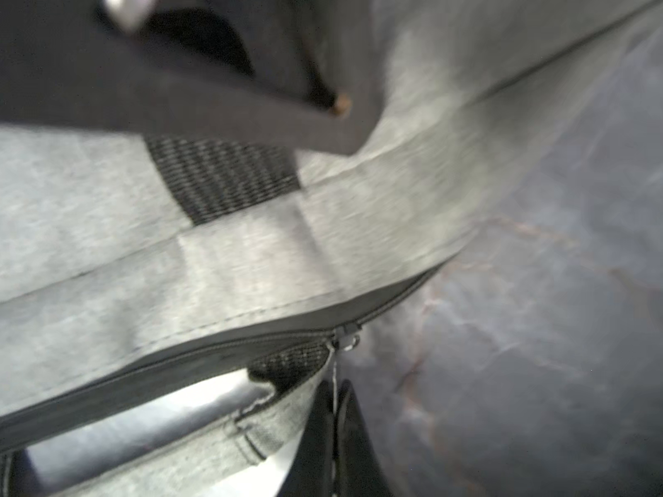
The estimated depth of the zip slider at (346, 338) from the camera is 10cm.
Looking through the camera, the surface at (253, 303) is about 8cm away.
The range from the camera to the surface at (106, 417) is 9cm.
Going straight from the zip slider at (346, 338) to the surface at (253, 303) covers 3cm.
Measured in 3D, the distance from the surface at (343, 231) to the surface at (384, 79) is 4cm.
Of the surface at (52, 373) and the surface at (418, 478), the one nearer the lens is the surface at (52, 373).
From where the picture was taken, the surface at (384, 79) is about 7cm away.
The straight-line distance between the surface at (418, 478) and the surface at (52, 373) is 11cm.
